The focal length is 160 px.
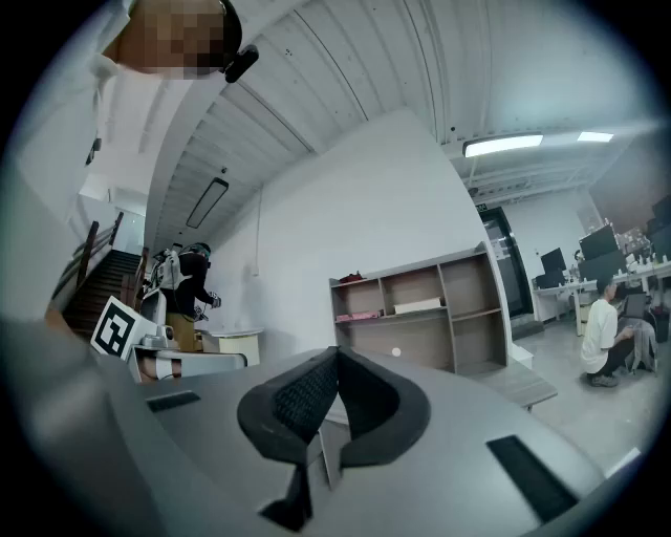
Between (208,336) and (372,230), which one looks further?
(208,336)

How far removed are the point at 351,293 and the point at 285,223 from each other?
3.268 feet

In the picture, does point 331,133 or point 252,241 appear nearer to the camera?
point 331,133

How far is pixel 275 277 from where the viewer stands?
145.4 centimetres

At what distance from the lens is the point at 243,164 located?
1.607 metres

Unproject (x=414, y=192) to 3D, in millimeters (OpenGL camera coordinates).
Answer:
(515, 523, -936)

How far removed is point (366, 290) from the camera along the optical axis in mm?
992

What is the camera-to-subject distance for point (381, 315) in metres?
0.814

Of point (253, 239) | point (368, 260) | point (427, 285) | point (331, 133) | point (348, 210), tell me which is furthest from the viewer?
point (253, 239)

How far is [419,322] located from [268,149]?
7.371ft

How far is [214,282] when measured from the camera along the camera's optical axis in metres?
2.260

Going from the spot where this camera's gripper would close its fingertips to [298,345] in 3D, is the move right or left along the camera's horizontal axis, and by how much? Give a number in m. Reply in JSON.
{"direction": "left", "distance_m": 0.307}

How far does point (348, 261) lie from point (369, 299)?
29.9 cm

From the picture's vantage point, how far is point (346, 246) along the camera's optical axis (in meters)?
1.124

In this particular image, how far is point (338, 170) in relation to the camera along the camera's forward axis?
51.32 inches

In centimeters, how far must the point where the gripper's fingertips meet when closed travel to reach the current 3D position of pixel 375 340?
91.5

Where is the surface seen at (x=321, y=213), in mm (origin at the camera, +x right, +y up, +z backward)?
(-137, 489, -1302)

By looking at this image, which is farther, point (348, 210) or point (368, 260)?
point (348, 210)

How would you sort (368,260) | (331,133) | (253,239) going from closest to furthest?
(368,260), (331,133), (253,239)

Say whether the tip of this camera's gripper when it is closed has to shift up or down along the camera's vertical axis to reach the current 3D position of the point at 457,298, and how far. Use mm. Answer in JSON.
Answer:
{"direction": "down", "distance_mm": 94}

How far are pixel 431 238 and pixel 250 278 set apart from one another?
1779 millimetres

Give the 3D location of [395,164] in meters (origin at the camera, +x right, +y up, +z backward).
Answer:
(0.444, 0.813, -1.035)

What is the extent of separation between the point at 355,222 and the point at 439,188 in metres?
0.619

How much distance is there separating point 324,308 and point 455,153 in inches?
93.59

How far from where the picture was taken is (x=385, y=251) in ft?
3.210

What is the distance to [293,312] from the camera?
1.268 metres

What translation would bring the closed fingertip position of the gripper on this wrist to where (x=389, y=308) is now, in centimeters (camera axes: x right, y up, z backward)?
(30.5, -16.6, -76.6)
